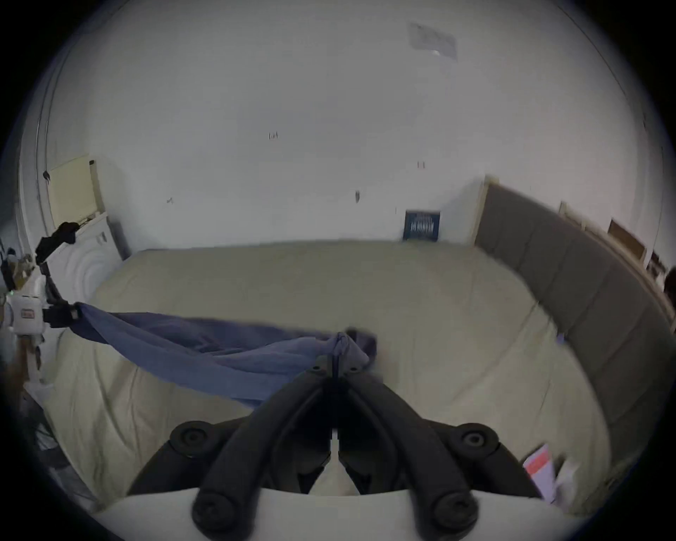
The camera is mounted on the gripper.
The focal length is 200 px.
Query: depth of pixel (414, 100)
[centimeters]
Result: 46.2 cm
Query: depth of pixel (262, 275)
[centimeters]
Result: 55.2 cm
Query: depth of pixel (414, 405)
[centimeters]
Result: 24.5 cm
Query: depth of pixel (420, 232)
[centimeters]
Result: 70.3 cm
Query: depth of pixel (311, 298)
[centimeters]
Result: 45.8 cm
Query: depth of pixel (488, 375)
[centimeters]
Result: 24.9 cm
